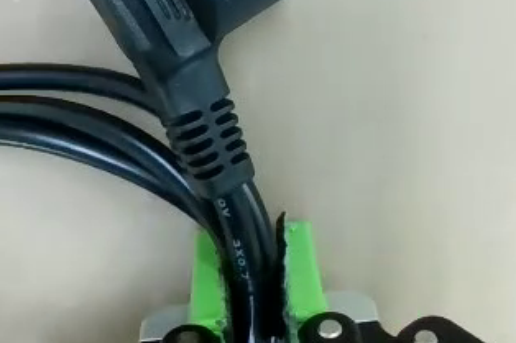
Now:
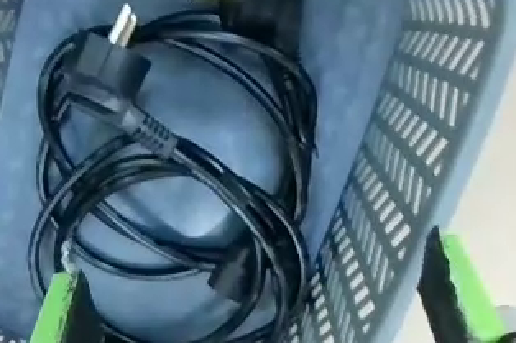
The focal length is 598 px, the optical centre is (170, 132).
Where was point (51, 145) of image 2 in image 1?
out of view
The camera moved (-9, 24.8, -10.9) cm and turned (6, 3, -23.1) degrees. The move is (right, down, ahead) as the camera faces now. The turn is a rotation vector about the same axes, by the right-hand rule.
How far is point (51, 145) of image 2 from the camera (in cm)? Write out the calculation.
Match in image 1: out of view, so can't triangulate
Depth ≈ 33.0 cm
